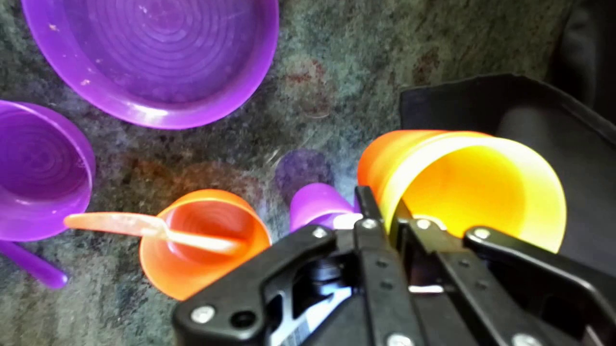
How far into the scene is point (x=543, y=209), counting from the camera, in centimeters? 16.7 cm
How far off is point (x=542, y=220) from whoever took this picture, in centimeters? 16.8 cm
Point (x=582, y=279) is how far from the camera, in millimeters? 97 mm
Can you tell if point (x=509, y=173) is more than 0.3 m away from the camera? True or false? false
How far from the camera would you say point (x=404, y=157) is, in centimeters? 15.4 cm
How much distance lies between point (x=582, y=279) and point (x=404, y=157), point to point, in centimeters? 7.5 cm
